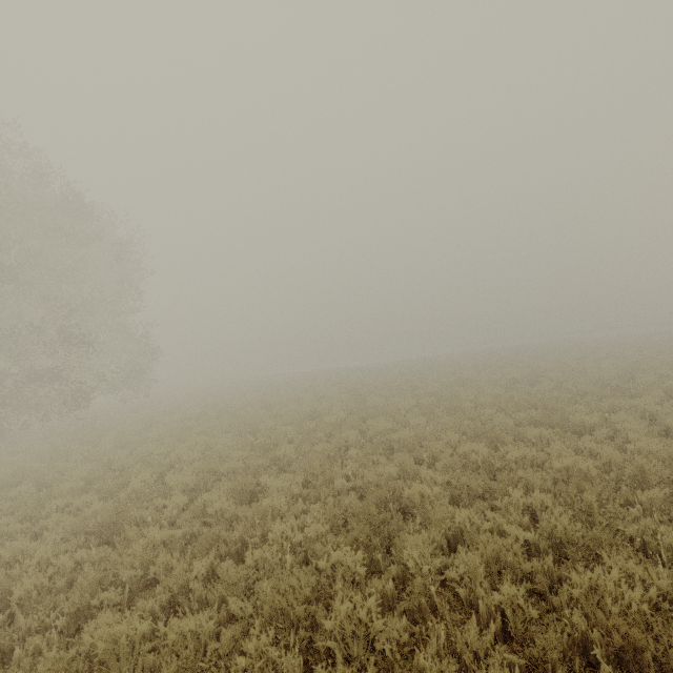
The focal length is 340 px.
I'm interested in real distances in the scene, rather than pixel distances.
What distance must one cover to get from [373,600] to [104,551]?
198 inches

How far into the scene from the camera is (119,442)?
15133 mm

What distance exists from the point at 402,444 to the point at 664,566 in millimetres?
5835

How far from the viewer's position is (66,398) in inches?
715

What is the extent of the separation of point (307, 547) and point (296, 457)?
14.0 feet

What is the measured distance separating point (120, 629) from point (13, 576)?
288 centimetres

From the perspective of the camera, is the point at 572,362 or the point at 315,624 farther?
the point at 572,362

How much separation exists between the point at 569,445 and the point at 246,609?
25.4 ft

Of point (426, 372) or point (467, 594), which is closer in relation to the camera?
point (467, 594)

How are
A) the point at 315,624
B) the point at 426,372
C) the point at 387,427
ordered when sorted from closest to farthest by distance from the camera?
the point at 315,624, the point at 387,427, the point at 426,372

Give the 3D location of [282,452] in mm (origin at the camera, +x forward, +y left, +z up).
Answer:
(9555, 1538, -3299)

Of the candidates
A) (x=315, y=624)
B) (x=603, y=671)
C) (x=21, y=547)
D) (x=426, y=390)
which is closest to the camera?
(x=603, y=671)

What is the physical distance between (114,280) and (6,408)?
10824 mm

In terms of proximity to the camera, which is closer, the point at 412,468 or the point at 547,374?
the point at 412,468

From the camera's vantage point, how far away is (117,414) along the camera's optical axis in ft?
75.7

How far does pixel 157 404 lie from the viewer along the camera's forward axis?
27750mm

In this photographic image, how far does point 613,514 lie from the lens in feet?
16.0

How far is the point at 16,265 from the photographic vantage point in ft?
52.0

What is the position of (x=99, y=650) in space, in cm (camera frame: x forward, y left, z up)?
(350, 247, -326)

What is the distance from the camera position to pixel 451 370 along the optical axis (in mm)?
26844

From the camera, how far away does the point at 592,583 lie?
11.7ft

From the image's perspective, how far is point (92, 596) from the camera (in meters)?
4.76
